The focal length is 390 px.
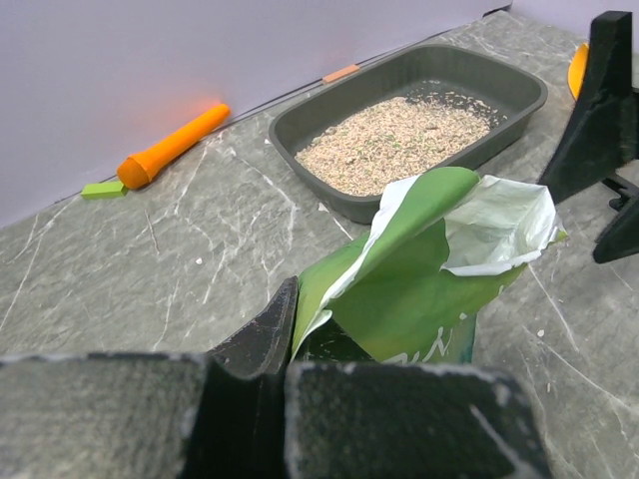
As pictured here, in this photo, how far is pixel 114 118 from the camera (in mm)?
643

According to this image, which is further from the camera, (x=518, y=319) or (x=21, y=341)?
(x=21, y=341)

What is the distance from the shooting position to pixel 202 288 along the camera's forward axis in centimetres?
47.9

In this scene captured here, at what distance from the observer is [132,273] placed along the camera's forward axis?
1.689ft

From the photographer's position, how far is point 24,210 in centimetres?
64.3

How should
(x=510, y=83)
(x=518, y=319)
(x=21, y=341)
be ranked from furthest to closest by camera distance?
(x=510, y=83)
(x=21, y=341)
(x=518, y=319)

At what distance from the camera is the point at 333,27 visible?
0.733 meters

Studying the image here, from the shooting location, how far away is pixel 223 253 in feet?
1.671

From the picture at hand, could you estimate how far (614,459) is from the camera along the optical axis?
300mm

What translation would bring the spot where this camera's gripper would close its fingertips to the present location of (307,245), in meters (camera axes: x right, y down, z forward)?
(-0.008, -0.013, 0.344)

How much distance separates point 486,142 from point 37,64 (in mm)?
621

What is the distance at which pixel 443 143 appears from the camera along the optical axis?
0.562m

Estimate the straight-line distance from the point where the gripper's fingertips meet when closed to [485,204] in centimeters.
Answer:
10.3

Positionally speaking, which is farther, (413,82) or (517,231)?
(413,82)

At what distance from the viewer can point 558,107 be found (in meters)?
0.586

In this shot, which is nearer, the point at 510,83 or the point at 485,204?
the point at 485,204

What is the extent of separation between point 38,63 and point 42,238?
0.253m

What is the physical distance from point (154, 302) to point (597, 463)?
464 mm

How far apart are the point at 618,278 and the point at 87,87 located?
2.441 feet

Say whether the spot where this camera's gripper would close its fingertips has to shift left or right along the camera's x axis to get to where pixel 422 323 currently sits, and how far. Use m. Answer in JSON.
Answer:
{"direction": "right", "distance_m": 0.051}

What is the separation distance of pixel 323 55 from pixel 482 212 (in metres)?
0.678

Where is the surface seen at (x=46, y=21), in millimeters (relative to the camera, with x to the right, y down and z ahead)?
(-367, -298, 522)

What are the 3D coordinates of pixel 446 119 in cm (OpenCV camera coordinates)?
(19.9, -19.0, 60.2)

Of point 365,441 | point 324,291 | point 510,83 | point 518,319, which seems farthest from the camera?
point 510,83

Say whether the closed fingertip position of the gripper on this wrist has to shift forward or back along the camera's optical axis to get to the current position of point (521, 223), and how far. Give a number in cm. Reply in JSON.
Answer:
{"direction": "forward", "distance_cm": 4.0}

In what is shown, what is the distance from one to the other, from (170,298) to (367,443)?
0.486m

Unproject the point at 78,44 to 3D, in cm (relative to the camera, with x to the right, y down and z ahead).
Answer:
(-34.5, -28.5, 55.6)
